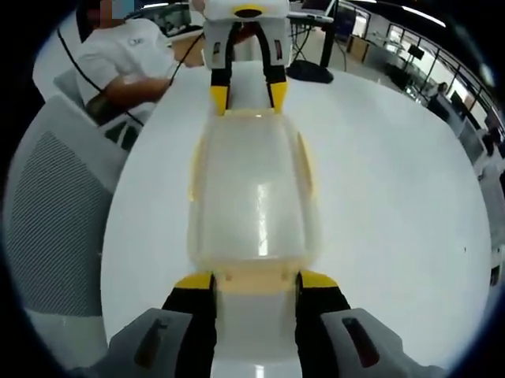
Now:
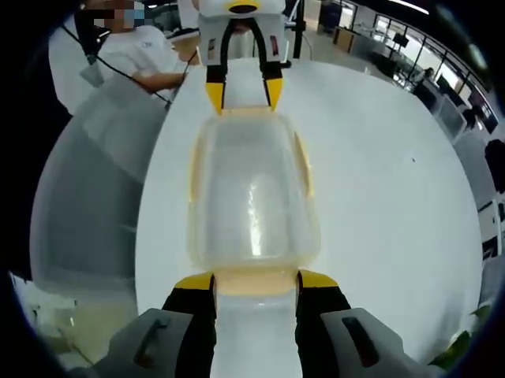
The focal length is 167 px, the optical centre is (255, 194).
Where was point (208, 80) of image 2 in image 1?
moved
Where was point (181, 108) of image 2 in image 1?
[144, 159]
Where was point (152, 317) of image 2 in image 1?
on the gripper
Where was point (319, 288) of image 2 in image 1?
on the gripper
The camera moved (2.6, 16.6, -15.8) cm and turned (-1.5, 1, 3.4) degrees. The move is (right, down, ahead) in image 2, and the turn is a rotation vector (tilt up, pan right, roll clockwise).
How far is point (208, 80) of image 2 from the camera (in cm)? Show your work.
In image 1: it moved, so can't triangulate
Depth by eye ≈ 15.9 cm
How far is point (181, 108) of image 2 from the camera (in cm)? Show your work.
In image 1: (144, 159)
Lens distortion: too large to triangulate
Depth by eye ≈ 33.5 cm
